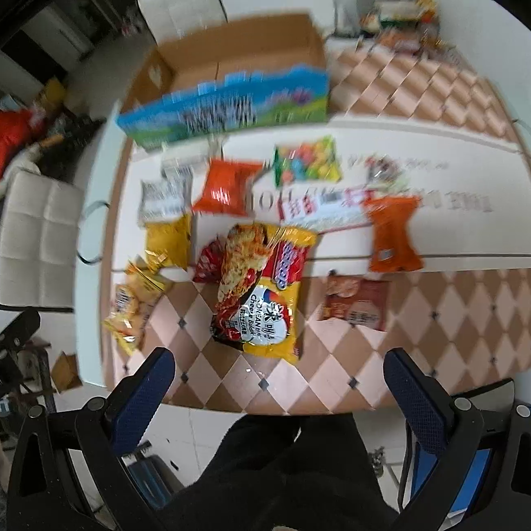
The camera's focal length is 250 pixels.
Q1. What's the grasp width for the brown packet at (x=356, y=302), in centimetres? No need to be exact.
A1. 8 centimetres

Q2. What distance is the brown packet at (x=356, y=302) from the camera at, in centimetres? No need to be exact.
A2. 29 centimetres

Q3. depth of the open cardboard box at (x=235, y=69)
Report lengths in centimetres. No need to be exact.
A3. 37 centimetres

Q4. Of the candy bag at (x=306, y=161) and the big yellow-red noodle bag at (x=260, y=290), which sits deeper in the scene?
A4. The candy bag

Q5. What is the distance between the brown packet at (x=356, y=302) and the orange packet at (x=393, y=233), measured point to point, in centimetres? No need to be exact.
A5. 10 centimetres

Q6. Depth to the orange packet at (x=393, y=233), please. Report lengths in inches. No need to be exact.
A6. 11 inches

